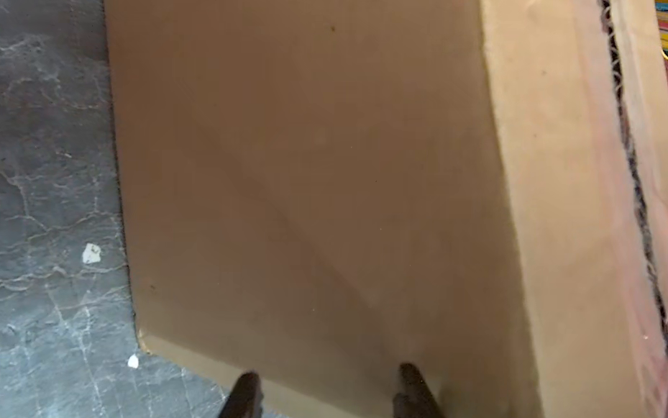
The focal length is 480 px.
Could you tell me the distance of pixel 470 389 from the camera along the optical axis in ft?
0.313

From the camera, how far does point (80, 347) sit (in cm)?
18.9

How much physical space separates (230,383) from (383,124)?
0.100m

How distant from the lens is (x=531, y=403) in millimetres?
89

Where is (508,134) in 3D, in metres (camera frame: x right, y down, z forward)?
(0.030, -0.012, 0.082)

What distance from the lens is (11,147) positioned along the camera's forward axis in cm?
16.9

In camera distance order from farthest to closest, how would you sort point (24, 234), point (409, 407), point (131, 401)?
point (131, 401)
point (24, 234)
point (409, 407)

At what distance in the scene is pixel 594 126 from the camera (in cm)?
10.6

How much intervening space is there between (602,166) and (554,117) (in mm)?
24

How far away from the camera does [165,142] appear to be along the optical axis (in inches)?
6.55

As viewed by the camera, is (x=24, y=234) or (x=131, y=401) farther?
(x=131, y=401)

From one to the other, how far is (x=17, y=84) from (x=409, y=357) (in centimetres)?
16.0

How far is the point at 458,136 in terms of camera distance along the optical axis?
8.6cm

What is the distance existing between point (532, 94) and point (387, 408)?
6.8cm

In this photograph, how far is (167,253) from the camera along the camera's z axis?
174mm

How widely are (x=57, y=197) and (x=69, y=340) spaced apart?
49 millimetres

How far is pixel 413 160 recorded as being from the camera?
0.094 meters

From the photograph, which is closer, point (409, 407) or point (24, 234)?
point (409, 407)

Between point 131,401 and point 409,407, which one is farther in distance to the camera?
point 131,401

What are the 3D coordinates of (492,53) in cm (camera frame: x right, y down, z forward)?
(2.7, -2.5, 7.9)

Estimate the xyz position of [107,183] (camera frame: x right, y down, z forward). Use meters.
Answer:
(-0.090, -0.011, 0.192)

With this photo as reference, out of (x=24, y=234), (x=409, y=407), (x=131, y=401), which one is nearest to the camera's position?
(x=409, y=407)

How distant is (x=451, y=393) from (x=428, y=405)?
0.012 meters
